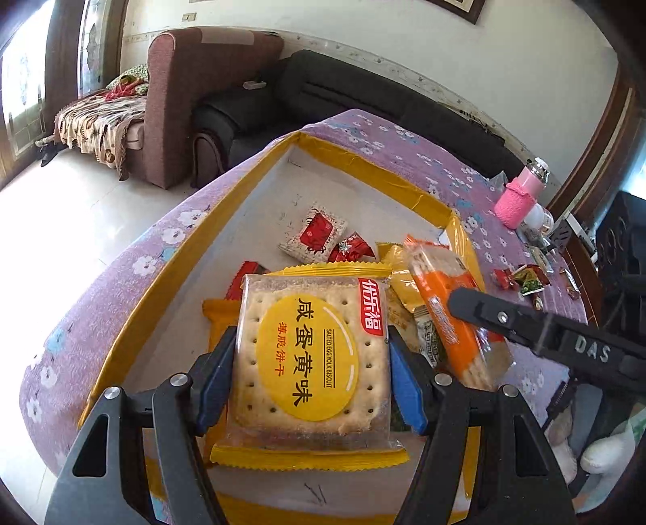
What's the distance from my viewpoint to the pink knitted sleeve seen at [518, 198]? In m, please. Return JSON. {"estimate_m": 0.390}
Is the spot at [226, 343] nearer the camera than the white-and-red sachet seen at [313, 234], or is it the reverse? Return JSON. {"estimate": "spot at [226, 343]"}
Which has the larger distance to the camera, the red candy seen at [351, 250] or the shallow yellow-rimmed cardboard box seen at [194, 238]? Return JSON. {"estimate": "red candy"}
